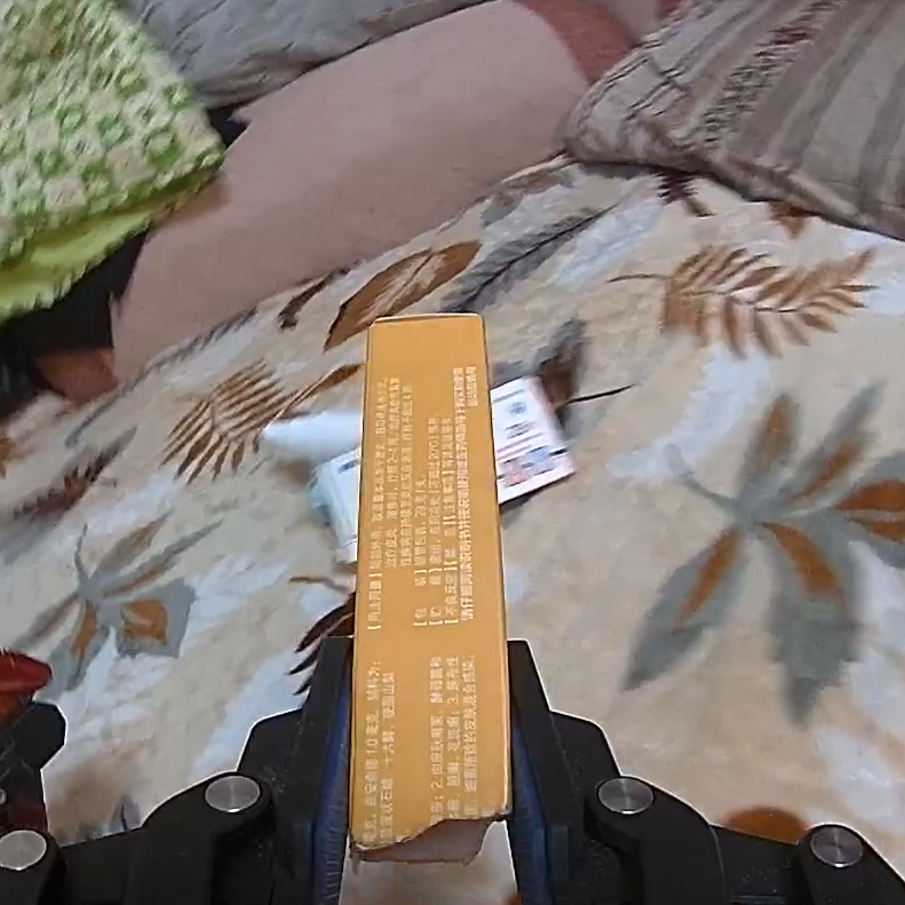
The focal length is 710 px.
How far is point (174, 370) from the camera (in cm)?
64.8
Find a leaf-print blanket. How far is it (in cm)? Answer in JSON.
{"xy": [878, 525], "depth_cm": 23.0}
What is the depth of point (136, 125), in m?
0.621
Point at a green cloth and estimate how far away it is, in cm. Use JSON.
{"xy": [58, 137], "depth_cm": 62.3}
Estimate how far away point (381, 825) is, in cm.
9.3
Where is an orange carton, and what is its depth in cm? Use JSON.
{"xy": [427, 768], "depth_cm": 9.8}
